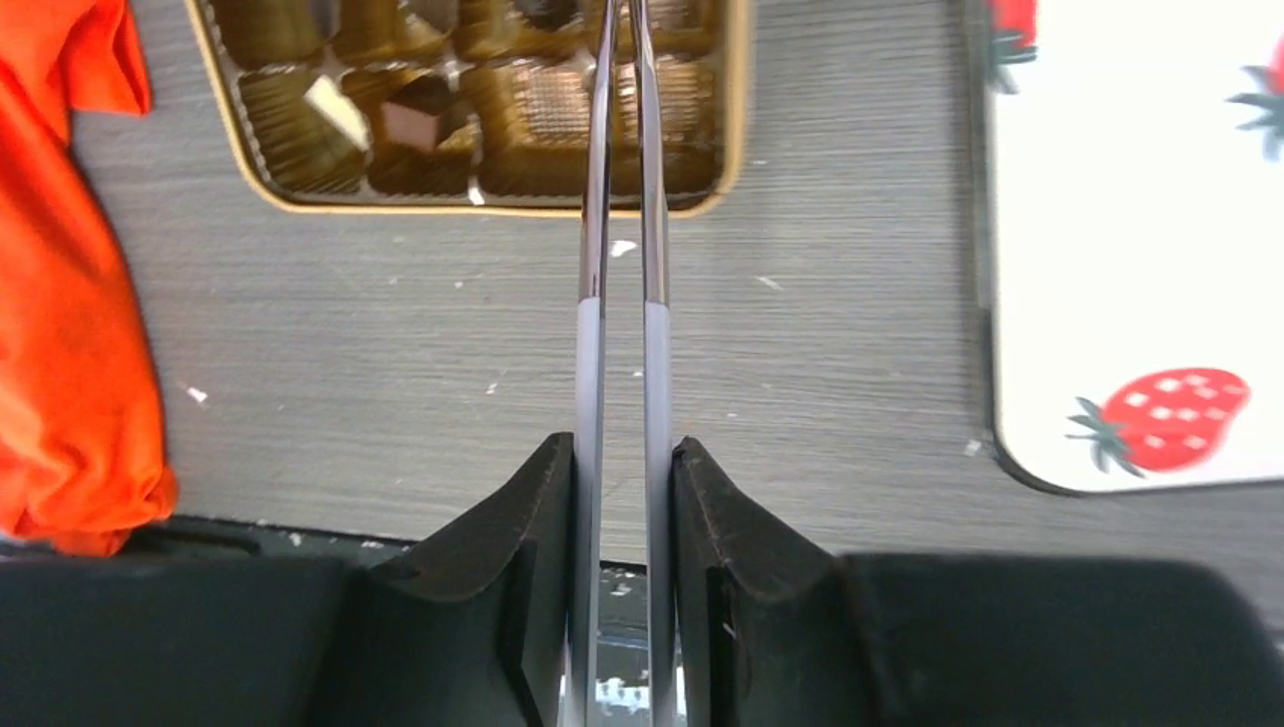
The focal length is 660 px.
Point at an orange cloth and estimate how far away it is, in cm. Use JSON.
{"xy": [87, 477], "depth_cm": 37.8}
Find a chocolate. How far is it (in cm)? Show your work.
Location: (426, 114)
Opposite edges: (390, 141), (452, 92)
Apparent span = √((452 - 390)² + (141 - 92)²) = 79 px
True span ≈ 2.9 cm
Distance from the camera = focal length × true span / apparent span = 660 × 2.9 / 79 = 24.2 cm
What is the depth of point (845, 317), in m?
0.28
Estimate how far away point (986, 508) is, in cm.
31.5
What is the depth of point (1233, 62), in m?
0.21
